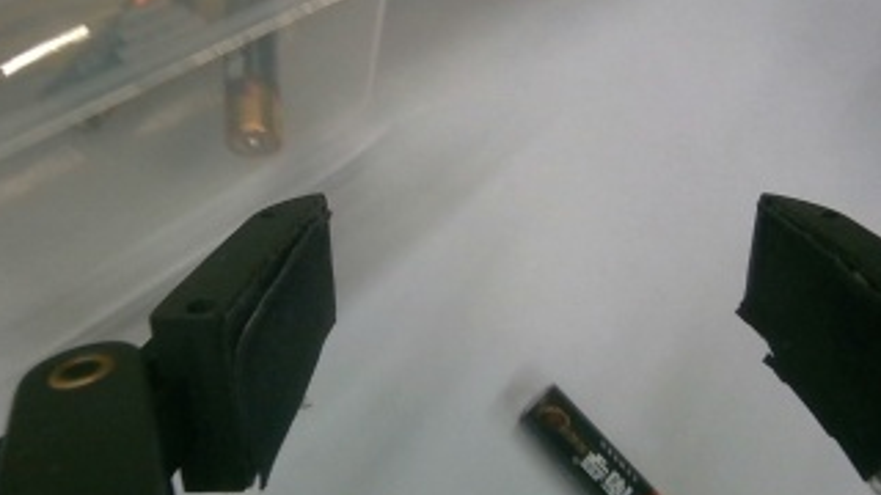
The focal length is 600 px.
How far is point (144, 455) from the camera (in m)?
0.05
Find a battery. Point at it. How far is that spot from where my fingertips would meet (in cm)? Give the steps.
Where the fingertips would meet: at (532, 235), depth: about 11.4 cm
Battery: at (552, 422), depth: about 15.7 cm
Ahead = object depth - fingertip depth = 15.7 - 11.4 = 4.3 cm
Right of the fingertips: about 0.9 cm
Down from the fingertips: about 5.2 cm
Straight-line distance = sqrt(ahead^2 + right^2 + down^2) = sqrt(4.3^2 + 0.9^2 + 5.2^2) = 6.8 cm
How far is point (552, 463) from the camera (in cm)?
16.3
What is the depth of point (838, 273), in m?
0.08
